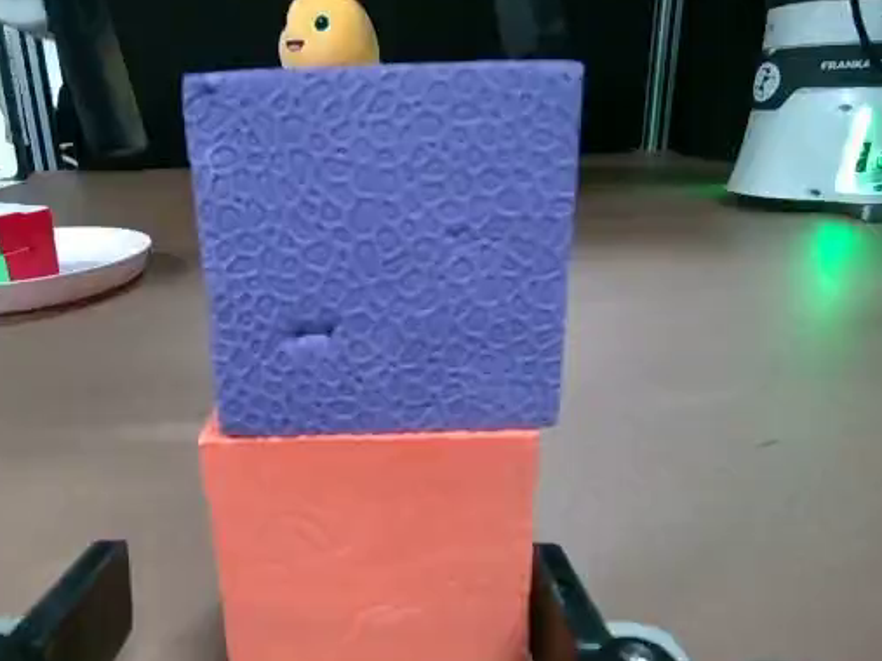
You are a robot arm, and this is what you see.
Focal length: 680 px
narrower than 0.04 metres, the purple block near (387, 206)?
No.
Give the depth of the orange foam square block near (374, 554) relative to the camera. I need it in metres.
0.127 metres from the camera.
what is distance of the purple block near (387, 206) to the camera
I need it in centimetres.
10.5 centimetres, roughly.
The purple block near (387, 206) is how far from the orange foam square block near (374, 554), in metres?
They're about 0.065 metres apart.
